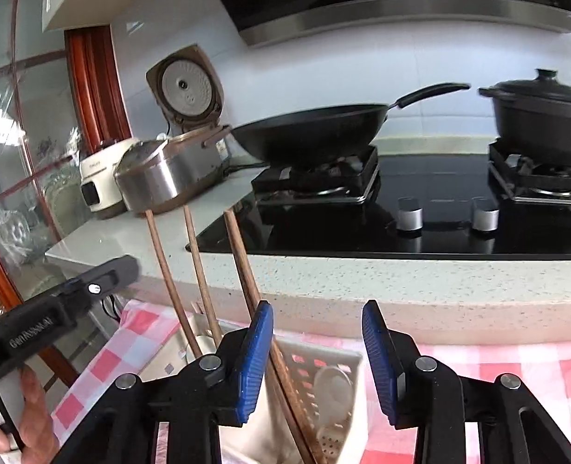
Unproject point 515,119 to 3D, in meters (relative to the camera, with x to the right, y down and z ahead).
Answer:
(0.359, -0.186, 0.319)

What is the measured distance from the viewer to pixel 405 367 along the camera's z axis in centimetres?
7.3

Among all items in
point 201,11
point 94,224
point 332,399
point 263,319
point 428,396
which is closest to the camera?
point 428,396

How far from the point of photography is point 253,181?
0.54 m

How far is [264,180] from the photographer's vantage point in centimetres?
53.1

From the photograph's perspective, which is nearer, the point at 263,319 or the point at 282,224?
the point at 263,319

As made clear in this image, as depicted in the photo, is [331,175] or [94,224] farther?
[94,224]

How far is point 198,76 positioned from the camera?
749 millimetres

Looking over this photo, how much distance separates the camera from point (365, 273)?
30.9 cm

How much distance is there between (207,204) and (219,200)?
0.03 meters

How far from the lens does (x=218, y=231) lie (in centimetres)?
49.6

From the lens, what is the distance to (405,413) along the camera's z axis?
0.189ft

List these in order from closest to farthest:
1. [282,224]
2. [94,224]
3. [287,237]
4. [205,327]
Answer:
[205,327] → [287,237] → [282,224] → [94,224]

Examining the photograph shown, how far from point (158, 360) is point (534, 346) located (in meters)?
0.40

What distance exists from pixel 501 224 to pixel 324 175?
0.30m

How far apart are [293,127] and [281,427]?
0.38m

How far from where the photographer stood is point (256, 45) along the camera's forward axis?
67.8 centimetres

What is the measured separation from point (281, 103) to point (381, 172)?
1.381 feet

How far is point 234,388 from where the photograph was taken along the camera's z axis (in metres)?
0.07

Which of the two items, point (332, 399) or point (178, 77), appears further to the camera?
point (178, 77)

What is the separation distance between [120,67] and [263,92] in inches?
30.60

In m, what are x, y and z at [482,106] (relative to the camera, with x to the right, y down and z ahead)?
(0.520, -0.347, 0.586)

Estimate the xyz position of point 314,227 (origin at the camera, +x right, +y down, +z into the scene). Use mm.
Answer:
(43, -7, 431)
